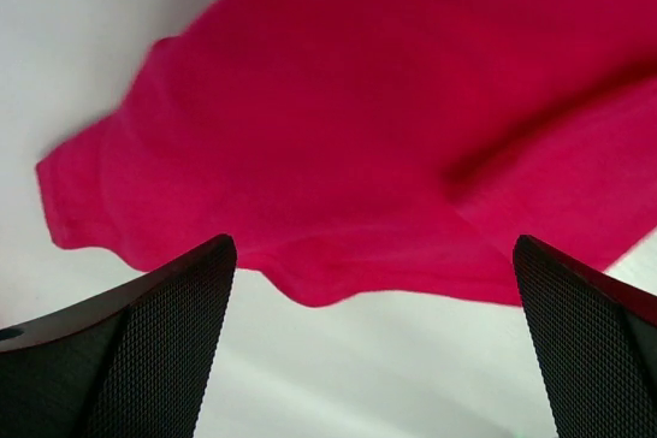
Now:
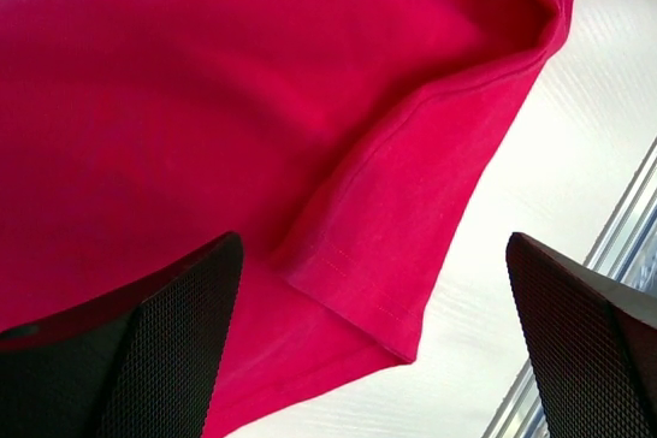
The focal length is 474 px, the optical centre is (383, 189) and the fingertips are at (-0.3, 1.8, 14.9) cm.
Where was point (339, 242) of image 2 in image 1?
[518, 195]
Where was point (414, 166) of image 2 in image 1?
[627, 150]
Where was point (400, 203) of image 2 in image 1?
[599, 180]
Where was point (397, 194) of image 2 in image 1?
[598, 170]
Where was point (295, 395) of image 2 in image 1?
[448, 290]
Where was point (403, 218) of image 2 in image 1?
[599, 194]
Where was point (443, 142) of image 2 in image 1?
out of view
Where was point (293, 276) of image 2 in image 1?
[462, 209]
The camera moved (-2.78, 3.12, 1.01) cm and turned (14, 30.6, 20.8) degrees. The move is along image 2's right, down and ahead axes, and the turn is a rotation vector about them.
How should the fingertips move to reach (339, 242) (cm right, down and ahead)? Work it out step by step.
Same point in image 1: (518, 195)
Lens distortion: small
With the camera's turn undone = (518, 195) rotated by (-14, -30.6, -20.8) degrees = (278, 311)
Parallax in y = 311 − 242 = 69 px
Pixels from centre = 311 − 189 = 122 px
Depth = (focal length × move down − pixels from centre × move ahead) / parallax = (474 × 3.12 − 122 × 1.01) / 69 = (1478.88 − 123.22) / 69 = 1355.66 / 69 = 19.6 cm
Right of the camera = (x − centre x) × depth / focal length = (339 − 383) × 19.6 / 474 = -1.8 cm
Down from the camera = (y − centre y) × depth / focal length = (242 − 189) × 19.6 / 474 = 2.2 cm
From the fingertips = (right, down, depth) − fingertips = (-1.8, 2.2, 19.6) − (-0.3, 1.8, 14.9) = (-1.5, 0.4, 4.7) cm
Between the fingers? no
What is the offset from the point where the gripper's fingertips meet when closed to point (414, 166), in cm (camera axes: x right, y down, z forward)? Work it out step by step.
Same point in image 1: (627, 150)
Lens distortion: small
With the camera's turn undone = (627, 150) rotated by (-14, -30.6, -20.8) degrees = (353, 233)
Parallax in y = 233 − 166 = 67 px
Pixels from centre = 233 − 189 = 44 px
Depth = (focal length × move down − pixels from centre × move ahead) / parallax = (474 × 3.12 − 44 × 1.01) / 67 = (1478.88 − 44.44) / 67 = 1434.44 / 67 = 21.4 cm
Right of the camera = (x − centre x) × depth / focal length = (414 − 383) × 21.4 / 474 = 1.4 cm
Down from the camera = (y − centre y) × depth / focal length = (166 − 189) × 21.4 / 474 = -1.0 cm
From the fingertips = (right, down, depth) − fingertips = (1.4, -1.0, 21.4) − (-0.3, 1.8, 14.9) = (1.7, -2.8, 6.5) cm
Between the fingers? no
